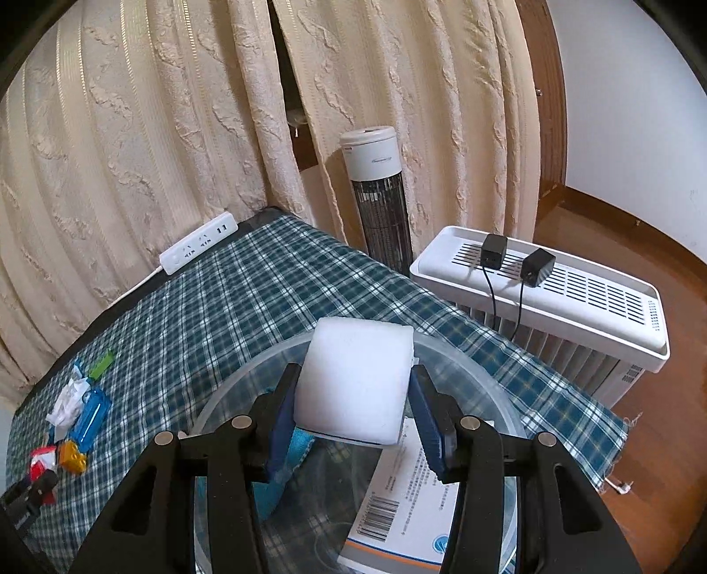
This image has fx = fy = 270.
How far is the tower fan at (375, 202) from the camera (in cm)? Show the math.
Actual size ≈ 11.2 cm
Endpoints: (356, 206), (405, 198)
Apparent size = √((405 − 356)² + (206 − 198)²) = 50 px
Distance = focal length × actual size ÷ apparent size = 270 × 11.2 ÷ 50 = 60.5 cm
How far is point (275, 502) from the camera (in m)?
0.140
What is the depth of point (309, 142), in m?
0.524
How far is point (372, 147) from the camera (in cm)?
46.6
